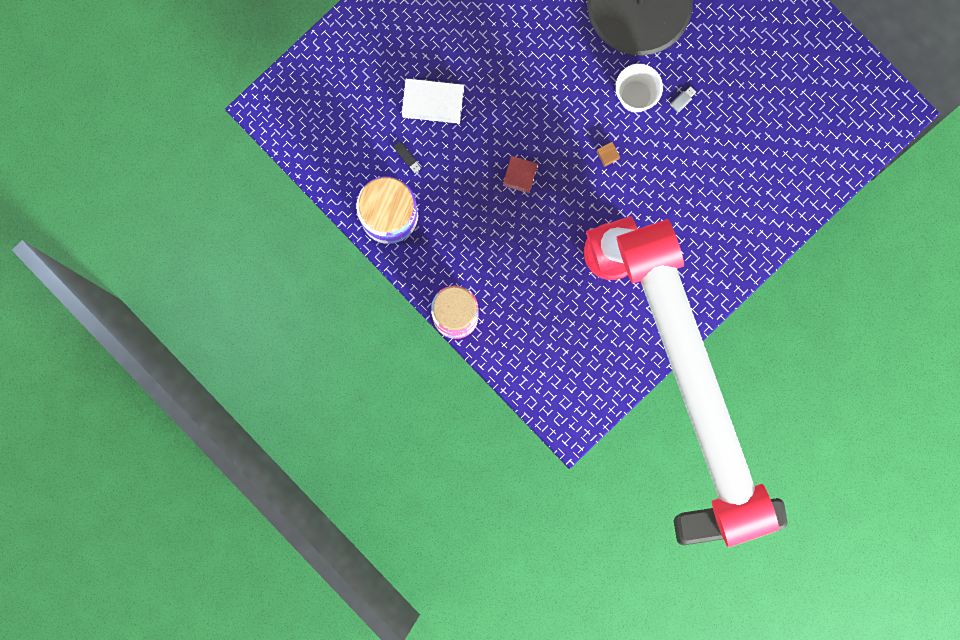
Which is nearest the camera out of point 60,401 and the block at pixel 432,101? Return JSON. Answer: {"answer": "block at pixel 432,101"}
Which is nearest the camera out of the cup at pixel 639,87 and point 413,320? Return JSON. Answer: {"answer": "cup at pixel 639,87"}
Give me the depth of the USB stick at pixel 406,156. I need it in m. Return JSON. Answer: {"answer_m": 3.81}
